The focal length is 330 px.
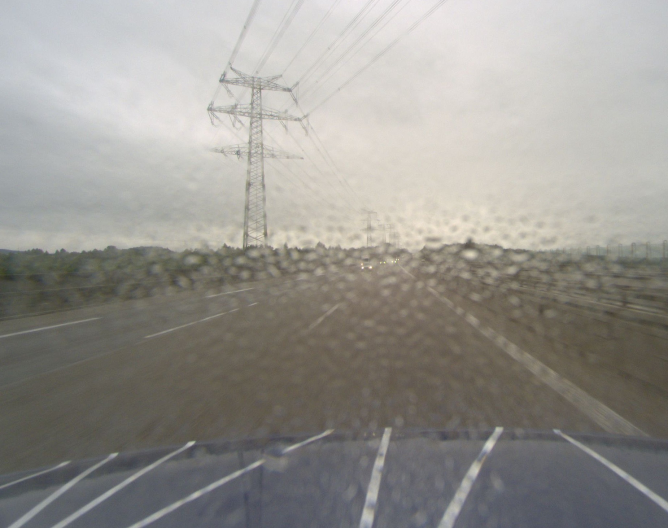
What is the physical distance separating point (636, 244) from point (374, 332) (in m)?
37.8

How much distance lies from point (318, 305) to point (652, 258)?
3497cm

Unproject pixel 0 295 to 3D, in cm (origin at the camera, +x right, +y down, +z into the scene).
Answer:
(-1274, 121, 1533)

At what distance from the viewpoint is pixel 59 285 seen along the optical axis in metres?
17.6

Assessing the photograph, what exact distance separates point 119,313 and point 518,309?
47.4 ft

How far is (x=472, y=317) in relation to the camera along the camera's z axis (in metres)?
8.86

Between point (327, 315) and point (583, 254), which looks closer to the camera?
point (327, 315)

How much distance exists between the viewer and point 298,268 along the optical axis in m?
50.7

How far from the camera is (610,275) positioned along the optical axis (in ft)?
108

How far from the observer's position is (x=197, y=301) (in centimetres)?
1691

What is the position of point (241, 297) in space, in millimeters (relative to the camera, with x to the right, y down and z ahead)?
(-4516, 1743, 17978)

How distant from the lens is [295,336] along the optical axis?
7.95 meters

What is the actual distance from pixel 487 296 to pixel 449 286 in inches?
224

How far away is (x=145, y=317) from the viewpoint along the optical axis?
12683 millimetres

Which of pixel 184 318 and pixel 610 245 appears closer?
pixel 184 318

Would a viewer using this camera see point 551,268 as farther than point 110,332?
Yes

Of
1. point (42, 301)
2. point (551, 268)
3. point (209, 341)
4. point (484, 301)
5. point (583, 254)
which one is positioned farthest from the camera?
point (551, 268)

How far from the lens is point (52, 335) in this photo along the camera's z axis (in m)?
10.0

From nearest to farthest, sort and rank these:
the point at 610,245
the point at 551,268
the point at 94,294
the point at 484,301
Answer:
1. the point at 484,301
2. the point at 94,294
3. the point at 610,245
4. the point at 551,268

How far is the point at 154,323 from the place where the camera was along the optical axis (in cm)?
1111

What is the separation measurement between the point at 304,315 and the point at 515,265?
60.6 m

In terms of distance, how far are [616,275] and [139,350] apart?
4318cm

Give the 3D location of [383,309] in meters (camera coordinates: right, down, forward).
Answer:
(1.80, 1.55, 11.18)
